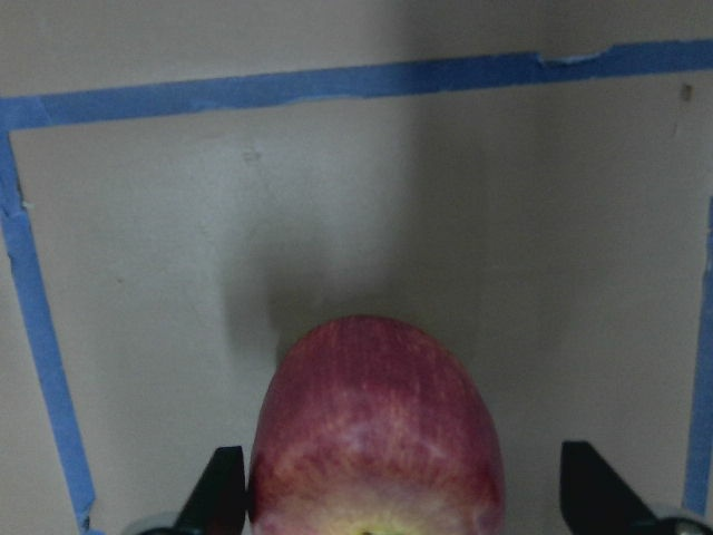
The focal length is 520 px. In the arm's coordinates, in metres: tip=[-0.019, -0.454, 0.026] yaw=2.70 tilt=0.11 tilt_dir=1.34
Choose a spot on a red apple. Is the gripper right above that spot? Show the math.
Red apple: pixel (374, 429)
Going straight down, the gripper lands at: (399, 454)
Error right in the picture ≈ -0.008 m
Error up in the picture ≈ 0.023 m
Picture right, in the arm's axes = (cos(yaw), sin(yaw)) = (cos(2.70), sin(2.70)) = (-0.904, 0.427)
Picture up, in the arm's axes = (-sin(yaw), cos(yaw)) = (-0.427, -0.904)
Move = error right · picture right + error up · picture up = -0.008 · (-0.904, 0.427) + 0.023 · (-0.427, -0.904) = (-0.003, -0.024) m
Goal = tip + move = (-0.019, -0.454) + (-0.003, -0.024) = (-0.022, -0.478) m
Distance to move = √((-0.003)² + (-0.024)²) = 0.024 m
Lined up (within 0.02 m)? 0.024 ≥ 0.02, so no
